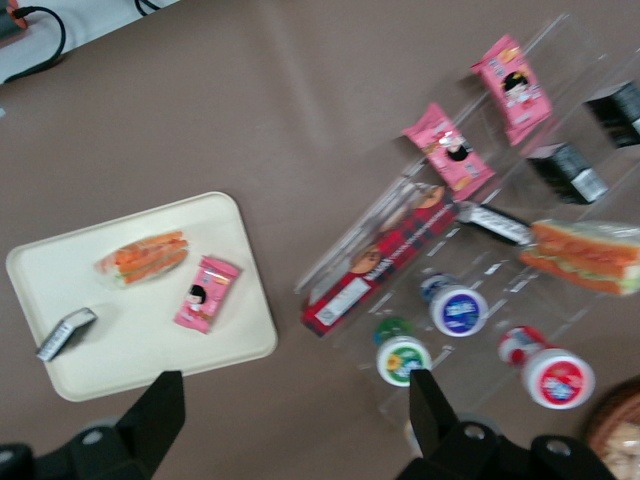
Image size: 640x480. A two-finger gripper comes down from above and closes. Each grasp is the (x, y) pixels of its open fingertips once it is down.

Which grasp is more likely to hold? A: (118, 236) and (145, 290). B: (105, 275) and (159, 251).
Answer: A

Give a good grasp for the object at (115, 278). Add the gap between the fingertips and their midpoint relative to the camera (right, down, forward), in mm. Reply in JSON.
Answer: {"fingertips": [[118, 241], [144, 287]], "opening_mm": 69, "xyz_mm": [-258, 32, 514]}

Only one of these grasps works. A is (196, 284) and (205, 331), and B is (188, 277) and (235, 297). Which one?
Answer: B

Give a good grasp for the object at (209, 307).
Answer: [[189, 282], [230, 303]]

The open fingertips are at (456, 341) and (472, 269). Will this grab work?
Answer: Yes

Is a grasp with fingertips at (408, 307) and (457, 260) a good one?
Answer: No

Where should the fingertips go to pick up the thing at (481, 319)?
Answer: [[426, 325], [476, 281]]

